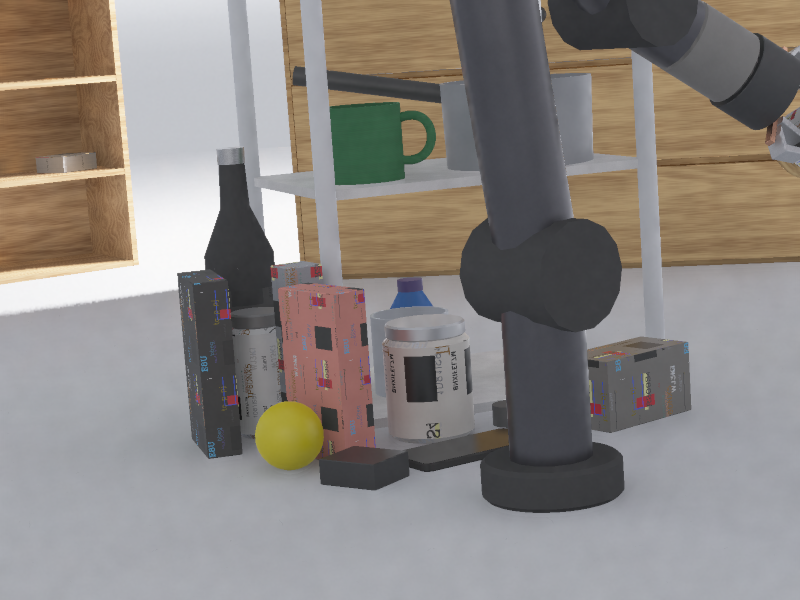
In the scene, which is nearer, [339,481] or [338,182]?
[339,481]

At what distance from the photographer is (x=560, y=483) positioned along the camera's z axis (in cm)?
153.2

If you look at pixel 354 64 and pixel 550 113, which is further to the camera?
pixel 354 64

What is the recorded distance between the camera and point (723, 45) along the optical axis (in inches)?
66.76

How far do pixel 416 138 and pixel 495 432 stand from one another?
1.216 metres

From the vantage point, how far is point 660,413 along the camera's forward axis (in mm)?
1857

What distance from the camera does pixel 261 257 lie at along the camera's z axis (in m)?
1.937

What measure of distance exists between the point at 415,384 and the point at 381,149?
0.266 m

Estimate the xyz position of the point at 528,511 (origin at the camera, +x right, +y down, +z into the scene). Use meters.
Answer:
(0.110, 0.181, 1.545)

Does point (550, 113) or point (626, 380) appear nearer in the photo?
point (550, 113)

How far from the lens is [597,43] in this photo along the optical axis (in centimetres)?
169.9

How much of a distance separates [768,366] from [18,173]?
1826 millimetres

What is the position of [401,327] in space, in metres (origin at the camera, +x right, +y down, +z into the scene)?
(0.002, 0.028, 1.813)

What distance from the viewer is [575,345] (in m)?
1.551

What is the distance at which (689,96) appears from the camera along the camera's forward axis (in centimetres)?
285.6

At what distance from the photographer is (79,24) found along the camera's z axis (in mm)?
3481

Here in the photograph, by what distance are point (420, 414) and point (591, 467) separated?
30.7cm

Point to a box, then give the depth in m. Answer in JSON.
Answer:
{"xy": [210, 363], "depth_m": 1.811}
